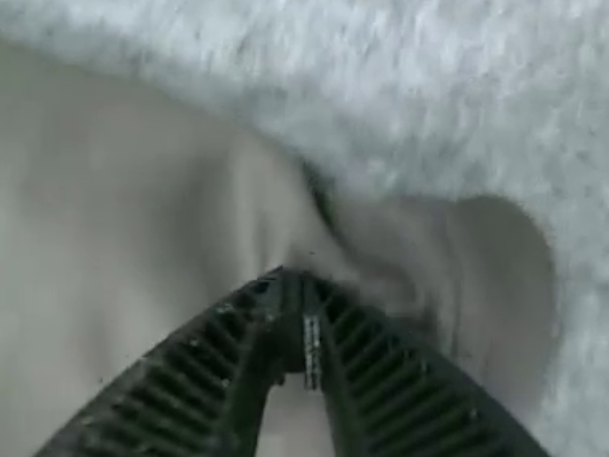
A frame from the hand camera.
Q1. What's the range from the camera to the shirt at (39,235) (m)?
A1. Maybe 0.141 meters.

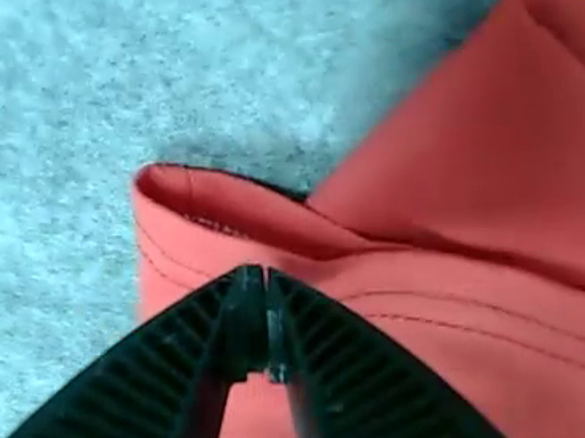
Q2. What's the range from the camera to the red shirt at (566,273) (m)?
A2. Maybe 0.155 meters.

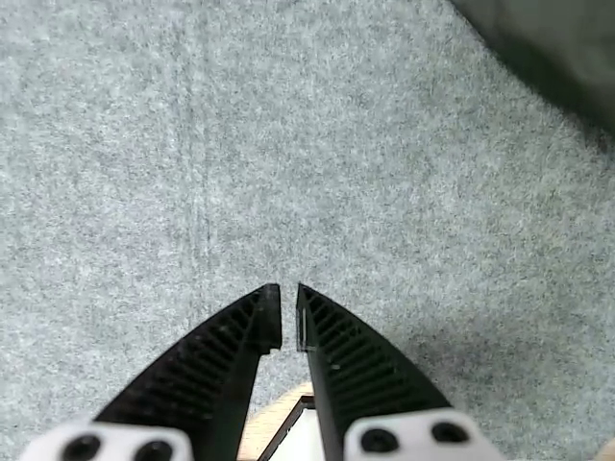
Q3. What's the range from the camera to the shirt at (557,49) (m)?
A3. Maybe 0.215 meters.

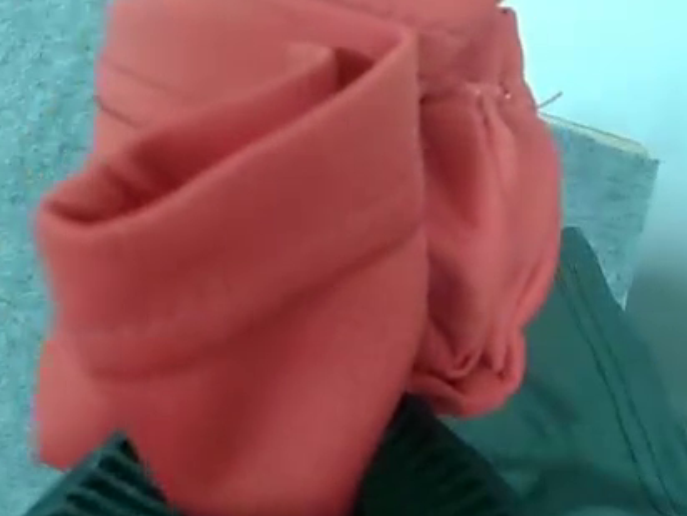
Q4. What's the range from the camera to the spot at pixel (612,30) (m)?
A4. Maybe 0.395 meters.

